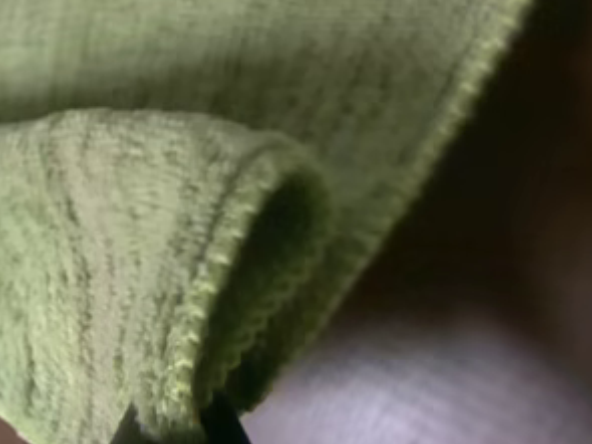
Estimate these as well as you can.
Range to the spot at (408, 203)?
Estimated at 11.5 cm.
How far does the camera sit from the spot at (153, 414)?
I'd estimate 8.1 cm.
Need depth of the spot at (442, 414) from the camera.
It's roughly 11.8 cm from the lens.
Work out how far the spot at (241, 9) is from the camera's viewpoint.
About 12.6 cm.
Out of the spot at (211, 213) and the spot at (131, 79), which one is the farther away?
The spot at (131, 79) is further.
